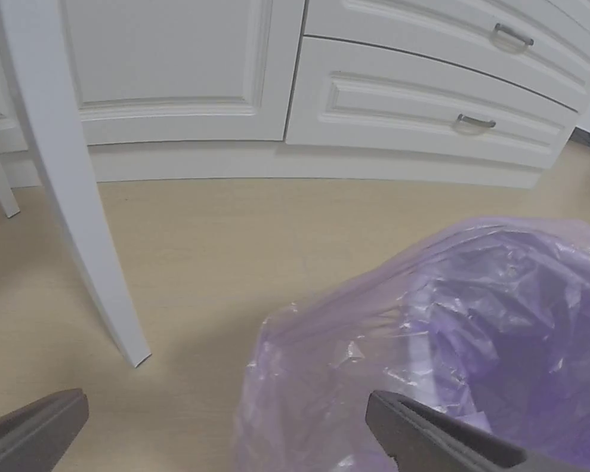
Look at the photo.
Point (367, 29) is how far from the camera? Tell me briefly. From where the picture was taken, point (367, 29) is about 42.1 centimeters away.
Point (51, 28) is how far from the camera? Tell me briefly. From where the picture was taken, point (51, 28) is about 8.7 centimeters away.
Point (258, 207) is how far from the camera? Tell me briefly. From where the picture was taken, point (258, 207) is about 52.6 centimeters away.
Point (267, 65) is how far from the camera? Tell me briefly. From where the picture was taken, point (267, 65) is about 42.7 centimeters away.
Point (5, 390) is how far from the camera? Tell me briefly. From where the picture was taken, point (5, 390) is about 22.2 centimeters away.
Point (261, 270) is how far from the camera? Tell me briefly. From where the picture was taken, point (261, 270) is about 43.3 centimeters away.
